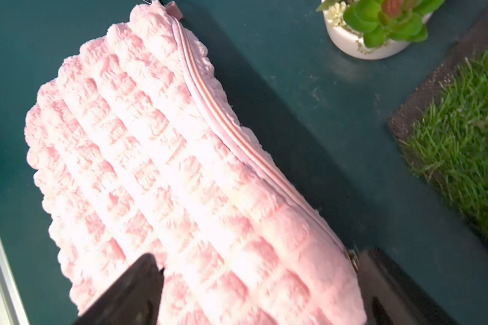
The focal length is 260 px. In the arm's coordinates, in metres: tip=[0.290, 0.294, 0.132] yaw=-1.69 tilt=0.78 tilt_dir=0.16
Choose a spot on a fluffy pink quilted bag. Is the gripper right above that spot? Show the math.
Fluffy pink quilted bag: pixel (154, 177)
Where the gripper would land: (279, 247)
Gap right in the picture ≈ -0.088 m
Gap up in the picture ≈ 0.039 m
Picture right, in the arm's axes = (cos(yaw), sin(yaw)) = (cos(-1.69), sin(-1.69)) = (-0.119, -0.993)
Picture up, in the arm's axes = (-sin(yaw), cos(yaw)) = (0.993, -0.119)
Move = gap right × picture right + gap up × picture up = -0.088 × (-0.119, -0.993) + 0.039 × (0.993, -0.119) = (0.049, 0.083) m
Goal = tip + move = (0.290, 0.294) + (0.049, 0.083) = (0.339, 0.377) m
Distance to move = √(0.049² + 0.083²) = 0.096 m
Lined up (within 0.02 m)? 0.096 ≥ 0.02, so no
